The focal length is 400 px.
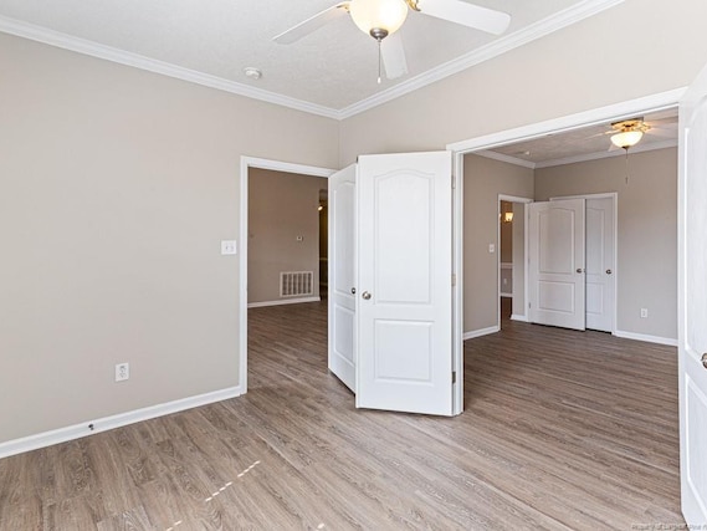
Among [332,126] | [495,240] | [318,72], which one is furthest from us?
[495,240]

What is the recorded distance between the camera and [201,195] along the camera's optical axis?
3379 millimetres

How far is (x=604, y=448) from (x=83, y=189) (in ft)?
13.1

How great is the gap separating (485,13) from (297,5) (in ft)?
3.93

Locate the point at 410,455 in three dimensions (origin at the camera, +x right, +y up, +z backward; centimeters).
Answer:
(37, -122, -254)

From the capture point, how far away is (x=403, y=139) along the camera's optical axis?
3.53 m

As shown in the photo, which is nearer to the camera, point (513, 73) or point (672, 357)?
point (513, 73)

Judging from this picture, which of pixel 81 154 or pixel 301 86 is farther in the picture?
pixel 301 86

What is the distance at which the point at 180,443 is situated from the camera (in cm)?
275

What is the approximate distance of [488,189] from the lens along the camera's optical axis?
6023mm

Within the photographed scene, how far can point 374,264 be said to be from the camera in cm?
324

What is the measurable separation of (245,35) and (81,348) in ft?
8.05

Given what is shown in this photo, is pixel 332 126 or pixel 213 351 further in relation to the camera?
pixel 332 126

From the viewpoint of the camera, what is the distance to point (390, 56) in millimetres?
2006

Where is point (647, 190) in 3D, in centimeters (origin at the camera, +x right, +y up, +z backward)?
(406, 103, -535)

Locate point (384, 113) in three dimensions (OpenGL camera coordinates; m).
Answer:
(0.30, 1.43, -3.73)

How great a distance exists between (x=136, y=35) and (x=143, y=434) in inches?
109

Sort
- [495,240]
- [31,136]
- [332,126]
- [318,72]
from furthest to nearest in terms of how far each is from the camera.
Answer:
[495,240] > [332,126] > [318,72] > [31,136]

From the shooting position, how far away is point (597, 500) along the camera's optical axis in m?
2.04

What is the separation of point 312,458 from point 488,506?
1078mm

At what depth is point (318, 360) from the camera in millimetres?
4751

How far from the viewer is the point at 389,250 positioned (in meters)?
3.19

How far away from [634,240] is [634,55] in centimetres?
424
